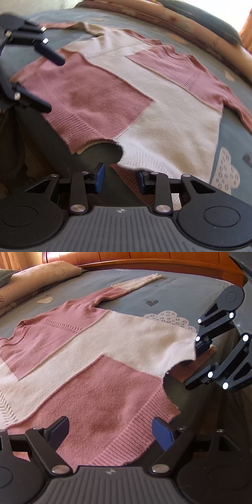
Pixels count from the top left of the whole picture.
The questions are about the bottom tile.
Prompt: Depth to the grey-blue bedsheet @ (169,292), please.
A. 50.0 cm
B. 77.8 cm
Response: A

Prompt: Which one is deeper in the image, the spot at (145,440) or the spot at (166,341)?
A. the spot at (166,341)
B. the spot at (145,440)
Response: A

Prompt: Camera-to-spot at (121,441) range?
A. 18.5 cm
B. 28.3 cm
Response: A

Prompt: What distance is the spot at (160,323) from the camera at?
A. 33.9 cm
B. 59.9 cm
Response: A

